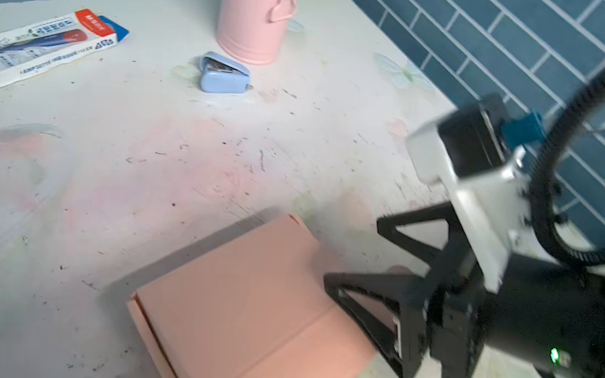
**checking depth order, point [574, 257] or the box at pixel [244, 308] nearer the camera?**
Point [574, 257]

**Checking: how far is point [90, 289] from my camera right now? [centimetres]**
Approx. 29.6 cm

**Which object, point [393, 65] or point [59, 101], has more distance to the camera?**
Point [393, 65]

**Which object lies further away from the lens, point [115, 47] or point [486, 299]?**
Point [115, 47]

**If I drew a straight line from the box at pixel [244, 308] to point [59, 101], how long would it be? [centimetres]**
Approx. 29.1 cm

**Would you say point [475, 17] lies more than 90 cm from where the camera is? Answer yes or no.**
No

**Give the 3D distance separating point [486, 299] and point [115, 47]. [centimetres]**
Approx. 46.2 cm

